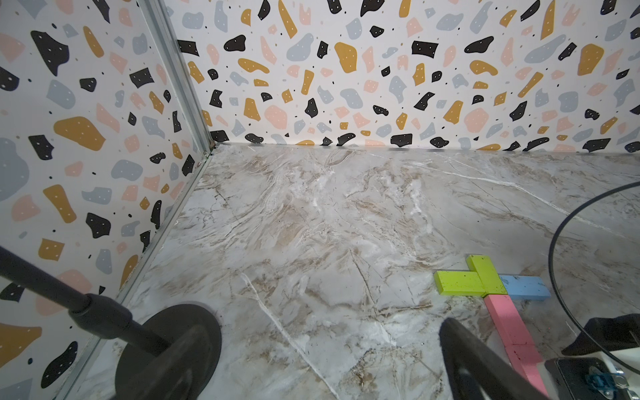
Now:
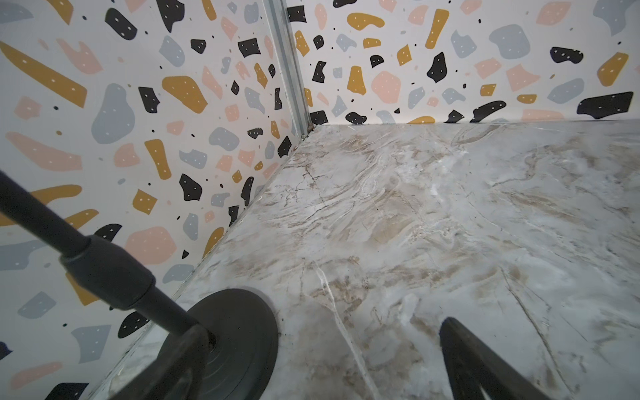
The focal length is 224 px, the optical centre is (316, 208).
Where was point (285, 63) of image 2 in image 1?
[179, 86]
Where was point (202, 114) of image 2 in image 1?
[100, 150]
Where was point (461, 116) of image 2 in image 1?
[330, 141]
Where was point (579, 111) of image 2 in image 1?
[391, 142]
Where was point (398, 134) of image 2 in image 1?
[289, 156]
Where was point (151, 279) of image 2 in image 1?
[130, 314]
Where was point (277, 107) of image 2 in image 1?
[176, 129]
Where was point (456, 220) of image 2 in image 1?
[328, 222]
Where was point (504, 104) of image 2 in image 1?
[354, 135]
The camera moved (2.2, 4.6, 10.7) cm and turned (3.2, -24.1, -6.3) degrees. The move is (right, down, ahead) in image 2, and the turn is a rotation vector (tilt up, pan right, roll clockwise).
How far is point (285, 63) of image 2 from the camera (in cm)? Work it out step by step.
Same point in image 1: (179, 86)
Lens distortion: small, but non-square pixels can throw off triangulation
Estimated depth ≈ 44.9 cm
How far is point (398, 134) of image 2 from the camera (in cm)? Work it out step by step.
Same point in image 1: (289, 156)
Lens distortion: small
With the camera's turn undone = (289, 156) rotated by (-3.2, 24.1, 6.3) degrees = (391, 170)
Parallax in y = 170 − 134 = 36 px
Pixels from centre = 170 − 208 = -38 px
Depth = (focal length × move down − pixels from centre × move ahead) / parallax = (224 × 4.6 − (-38) × 10.7) / 36 = (1030.4 − (-406.6)) / 36 = 1437 / 36 = 39.9 cm
